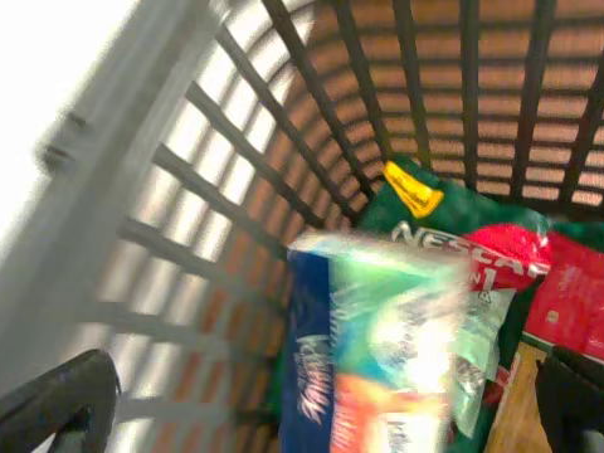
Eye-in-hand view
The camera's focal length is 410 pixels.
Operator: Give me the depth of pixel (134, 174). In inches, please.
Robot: approx. 7.0 inches
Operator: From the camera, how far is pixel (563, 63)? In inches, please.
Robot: approx. 8.0 inches
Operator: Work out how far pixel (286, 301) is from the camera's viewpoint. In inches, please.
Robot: approx. 11.5 inches
